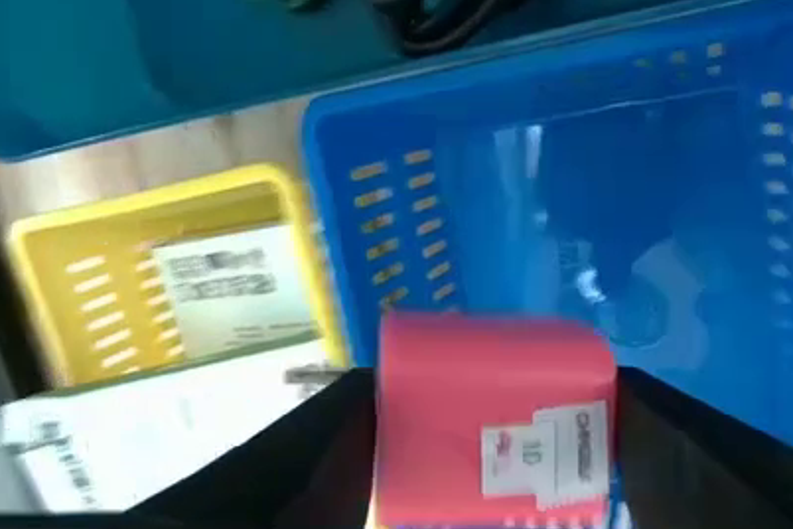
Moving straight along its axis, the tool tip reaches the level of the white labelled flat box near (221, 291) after 11.8 cm.
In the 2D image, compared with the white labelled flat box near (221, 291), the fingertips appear lower.
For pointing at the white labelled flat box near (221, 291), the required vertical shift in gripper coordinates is down.
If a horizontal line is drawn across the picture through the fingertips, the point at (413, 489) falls below it.
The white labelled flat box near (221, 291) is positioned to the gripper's left.
